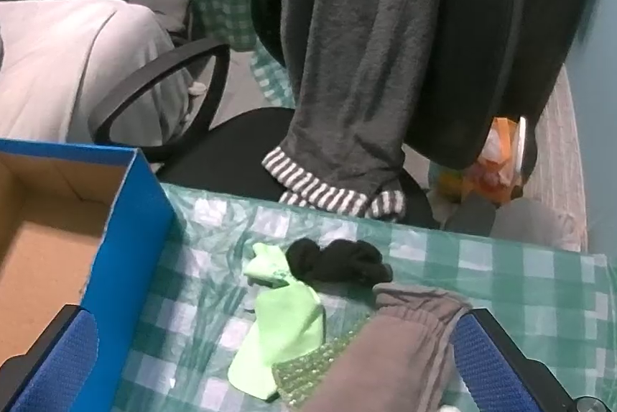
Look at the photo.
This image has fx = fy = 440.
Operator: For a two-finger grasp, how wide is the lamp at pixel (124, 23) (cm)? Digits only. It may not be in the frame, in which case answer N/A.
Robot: N/A
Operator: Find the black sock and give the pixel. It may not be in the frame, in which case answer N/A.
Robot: (338, 264)
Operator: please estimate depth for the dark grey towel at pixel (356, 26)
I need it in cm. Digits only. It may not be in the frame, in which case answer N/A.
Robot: 60.4
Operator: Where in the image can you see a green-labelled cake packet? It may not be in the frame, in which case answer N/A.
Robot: N/A
